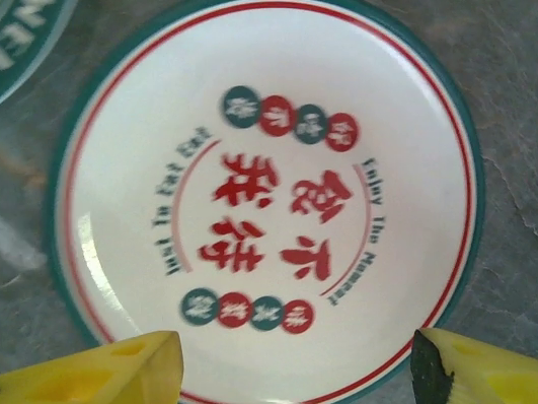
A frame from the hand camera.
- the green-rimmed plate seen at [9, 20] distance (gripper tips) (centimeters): 13.7
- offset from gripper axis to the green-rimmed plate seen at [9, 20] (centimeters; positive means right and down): (-9.3, -7.0)
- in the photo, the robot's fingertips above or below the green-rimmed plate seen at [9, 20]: below
